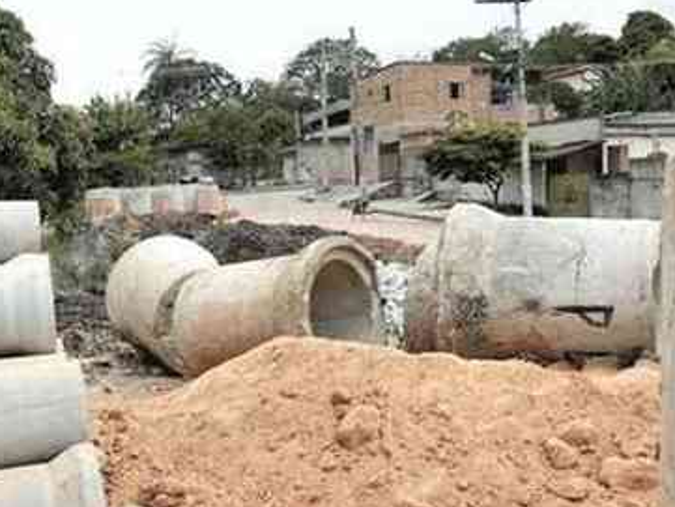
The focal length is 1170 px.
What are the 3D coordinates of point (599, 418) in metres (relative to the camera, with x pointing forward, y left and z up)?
(5.28, -1.20, -0.75)

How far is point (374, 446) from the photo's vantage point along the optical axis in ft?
17.0

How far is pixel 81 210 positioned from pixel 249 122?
123 ft

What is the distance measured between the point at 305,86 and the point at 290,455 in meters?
75.4

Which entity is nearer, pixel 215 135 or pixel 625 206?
pixel 625 206

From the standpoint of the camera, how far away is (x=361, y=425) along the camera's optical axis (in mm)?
5250

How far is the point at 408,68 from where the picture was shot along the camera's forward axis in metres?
49.0

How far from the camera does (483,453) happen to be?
196 inches

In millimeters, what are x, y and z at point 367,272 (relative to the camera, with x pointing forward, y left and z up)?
(10315, -265, -165)

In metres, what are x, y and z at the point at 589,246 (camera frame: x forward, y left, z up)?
(8.28, -1.81, 0.05)

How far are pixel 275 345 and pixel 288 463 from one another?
5.82 ft

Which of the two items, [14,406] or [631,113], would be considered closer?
[14,406]

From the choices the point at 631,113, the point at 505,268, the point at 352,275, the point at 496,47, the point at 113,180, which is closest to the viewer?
the point at 505,268

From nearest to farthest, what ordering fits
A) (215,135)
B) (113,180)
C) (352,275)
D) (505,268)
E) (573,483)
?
(573,483), (505,268), (352,275), (113,180), (215,135)

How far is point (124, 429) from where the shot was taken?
5.72 metres

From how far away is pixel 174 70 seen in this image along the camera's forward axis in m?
73.0

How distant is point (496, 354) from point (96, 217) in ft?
75.2

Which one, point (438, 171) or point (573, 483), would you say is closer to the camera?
point (573, 483)

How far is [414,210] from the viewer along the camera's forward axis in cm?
3722

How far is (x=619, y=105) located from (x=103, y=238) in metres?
33.2

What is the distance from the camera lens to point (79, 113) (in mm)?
20611

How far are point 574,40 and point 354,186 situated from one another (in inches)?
851

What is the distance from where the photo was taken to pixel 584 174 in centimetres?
3290
